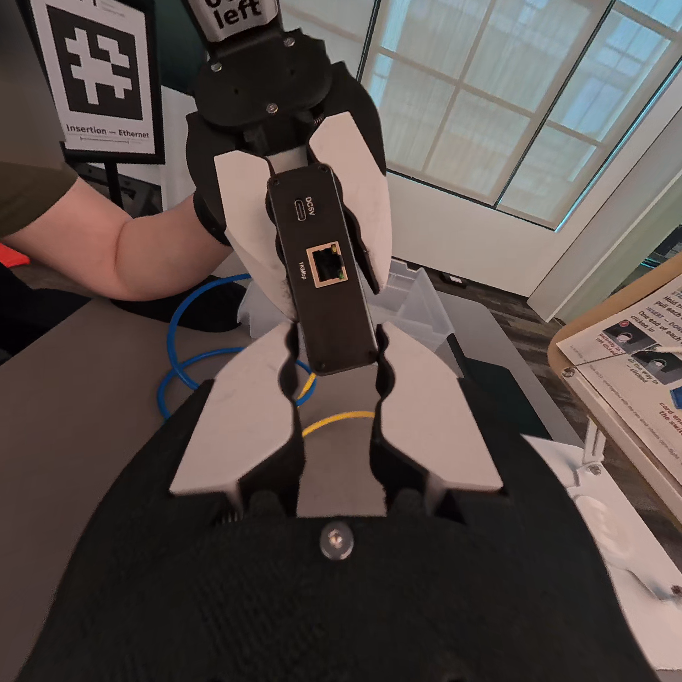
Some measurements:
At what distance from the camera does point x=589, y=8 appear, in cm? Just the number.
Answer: 199.0
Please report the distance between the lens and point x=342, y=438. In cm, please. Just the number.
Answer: 33.6
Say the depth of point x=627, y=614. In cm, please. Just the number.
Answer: 27.3
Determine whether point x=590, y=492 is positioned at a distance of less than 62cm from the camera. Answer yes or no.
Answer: yes
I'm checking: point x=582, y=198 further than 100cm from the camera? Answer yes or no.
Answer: yes
